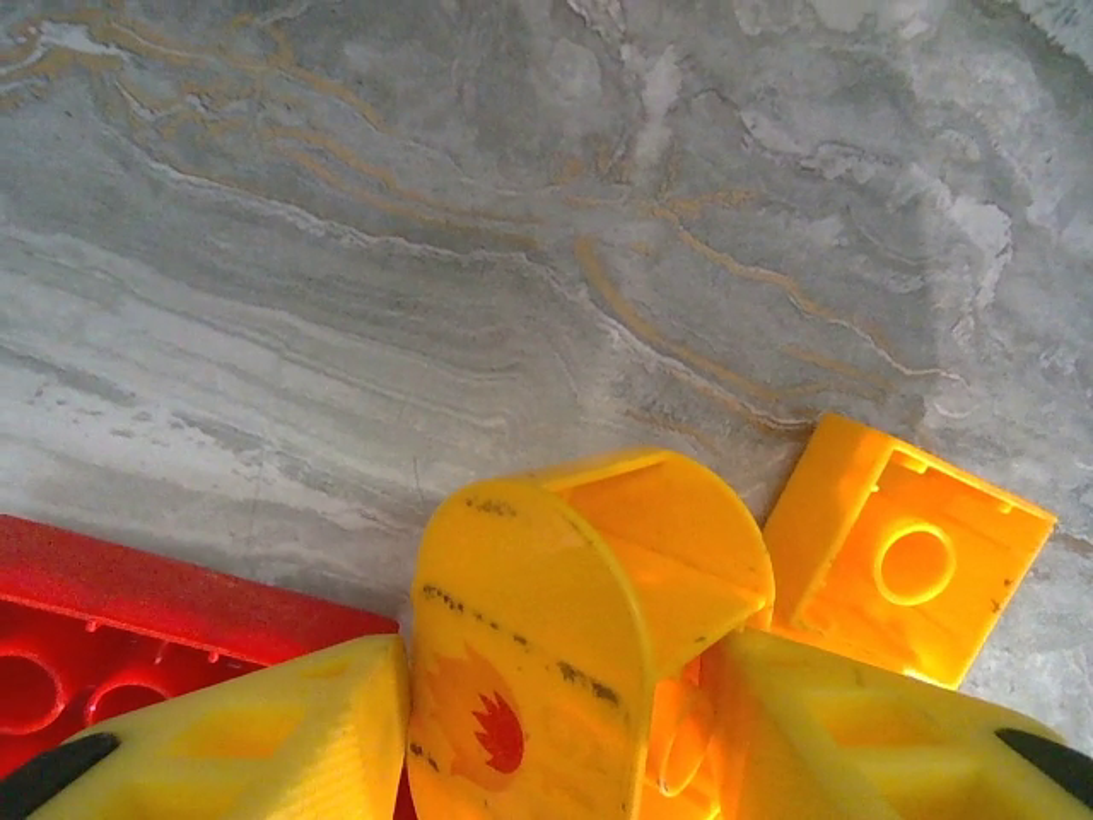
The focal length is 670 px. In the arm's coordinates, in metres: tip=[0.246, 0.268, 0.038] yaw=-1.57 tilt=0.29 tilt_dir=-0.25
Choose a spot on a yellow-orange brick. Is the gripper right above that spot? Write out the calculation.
Yellow-orange brick: pixel (564, 650)
Where the gripper would land: (556, 663)
Error right in the picture ~ -0.001 m
Error up in the picture ~ 0.012 m
Picture right, in the arm's axes = (cos(yaw), sin(yaw)) = (cos(-1.57), sin(-1.57)) = (0.001, -1.000)
Picture up, in the arm's axes = (-sin(yaw), cos(yaw)) = (1.000, 0.001)
Move = error right * picture right + error up * picture up = -0.001 * (0.001, -1.000) + 0.012 * (1.000, 0.001) = (0.012, 0.001) m
Target = tip + move = (0.246, 0.268) + (0.012, 0.001) = (0.258, 0.269) m
Length of the move = sqrt(0.012**2 + 0.001**2) = 0.012 m
Lined up (within 0.02 m)? 0.012 < 0.02, so yes
